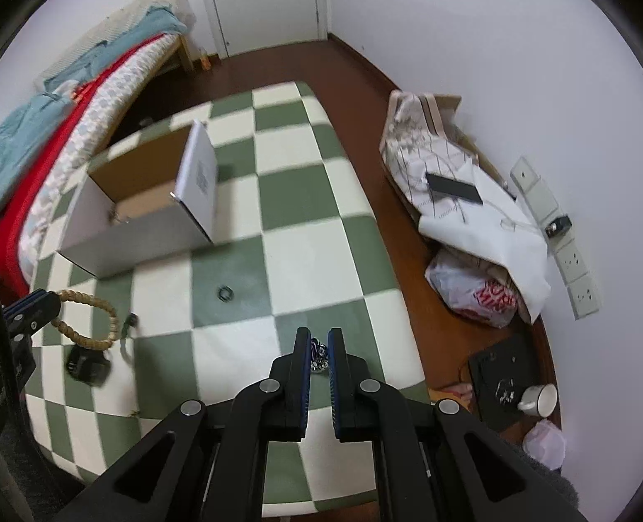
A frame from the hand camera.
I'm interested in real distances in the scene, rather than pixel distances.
From the spot at pixel (365,97) to the spot at pixel (503,208) it is 0.943 meters.
The spot at pixel (224,153) lies at a distance from the spot at pixel (471,262) of about 0.523 meters.
In camera coordinates, the spot at pixel (365,97) has a depth of 1.099 meters.
The scene depth at the spot at pixel (350,87) is 1.149 meters.
In the depth comparison of the spot at pixel (503,208) and the spot at pixel (224,153), the closer one is the spot at pixel (224,153).
